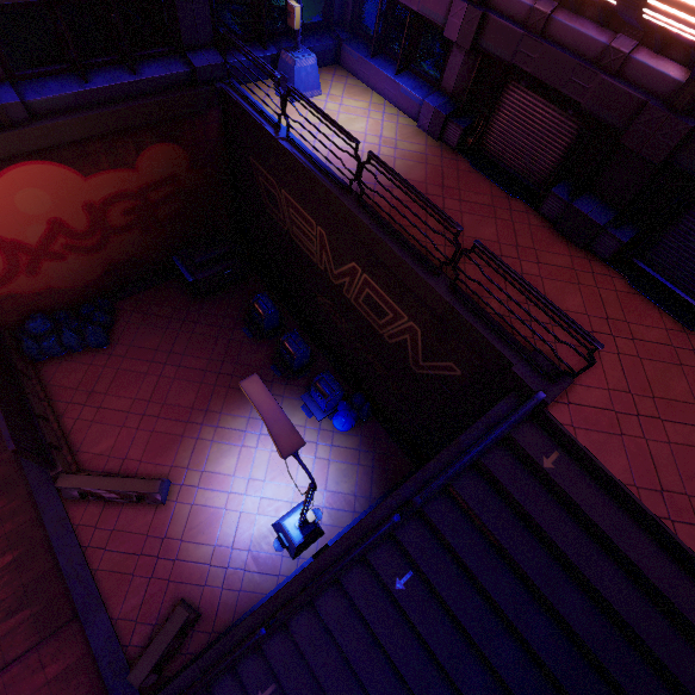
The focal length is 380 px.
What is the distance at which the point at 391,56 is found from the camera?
1151cm

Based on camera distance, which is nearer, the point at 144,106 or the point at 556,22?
the point at 556,22

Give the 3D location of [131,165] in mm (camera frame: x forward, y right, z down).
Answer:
(10593, -6152, -5196)

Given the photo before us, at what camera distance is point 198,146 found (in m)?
11.4

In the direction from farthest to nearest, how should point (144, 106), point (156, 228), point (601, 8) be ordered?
point (156, 228) → point (144, 106) → point (601, 8)

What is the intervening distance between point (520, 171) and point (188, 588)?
539 inches

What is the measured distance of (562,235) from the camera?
9532mm

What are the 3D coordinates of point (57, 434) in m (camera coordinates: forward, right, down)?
(10.43, -8.05, 2.40)

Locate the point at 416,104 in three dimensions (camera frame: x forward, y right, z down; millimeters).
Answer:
(11038, 2002, -7107)

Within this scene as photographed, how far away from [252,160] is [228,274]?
396 centimetres

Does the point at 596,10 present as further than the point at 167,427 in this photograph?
No

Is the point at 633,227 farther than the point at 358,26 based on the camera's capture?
No

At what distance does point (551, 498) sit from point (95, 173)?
13.3 meters

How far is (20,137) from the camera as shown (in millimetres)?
8457

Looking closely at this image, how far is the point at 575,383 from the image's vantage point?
7328mm

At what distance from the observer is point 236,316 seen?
1365 centimetres

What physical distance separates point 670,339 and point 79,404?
603 inches

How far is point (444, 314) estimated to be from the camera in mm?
7800

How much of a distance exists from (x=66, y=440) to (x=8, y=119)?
8095 mm

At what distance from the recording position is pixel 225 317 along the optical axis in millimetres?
13555

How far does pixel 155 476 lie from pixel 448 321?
894 cm

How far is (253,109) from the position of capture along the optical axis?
10055 millimetres

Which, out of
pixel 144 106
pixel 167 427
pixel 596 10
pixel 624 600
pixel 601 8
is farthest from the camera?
pixel 167 427
